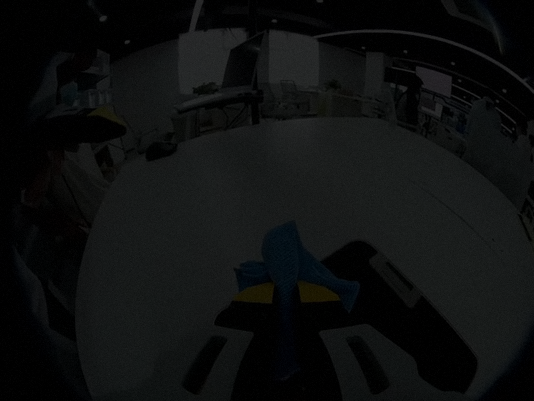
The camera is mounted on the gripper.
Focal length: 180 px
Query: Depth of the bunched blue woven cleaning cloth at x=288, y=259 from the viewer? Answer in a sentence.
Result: The bunched blue woven cleaning cloth at x=288, y=259 has a depth from the camera of 11.6 cm.
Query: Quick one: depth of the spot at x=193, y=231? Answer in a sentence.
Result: The camera depth at the spot at x=193, y=231 is 18.4 cm.
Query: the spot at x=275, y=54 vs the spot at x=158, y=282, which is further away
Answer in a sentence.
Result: Between the spot at x=275, y=54 and the spot at x=158, y=282, the more distant from the lens is the spot at x=275, y=54.
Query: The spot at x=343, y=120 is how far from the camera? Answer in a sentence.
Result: The distance between the lens and the spot at x=343, y=120 is 63.2 cm.
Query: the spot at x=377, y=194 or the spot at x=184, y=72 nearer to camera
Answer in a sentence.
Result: Between the spot at x=184, y=72 and the spot at x=377, y=194, the nearer to the camera turns out to be the spot at x=377, y=194.
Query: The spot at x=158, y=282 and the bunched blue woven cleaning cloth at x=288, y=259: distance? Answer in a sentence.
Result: The distance from the spot at x=158, y=282 to the bunched blue woven cleaning cloth at x=288, y=259 is 12.8 cm.
